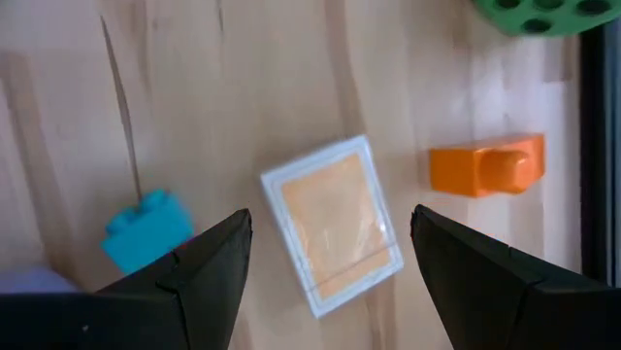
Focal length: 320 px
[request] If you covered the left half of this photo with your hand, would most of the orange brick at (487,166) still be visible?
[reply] yes
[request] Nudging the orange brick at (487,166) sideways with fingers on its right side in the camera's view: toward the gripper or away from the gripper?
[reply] toward the gripper
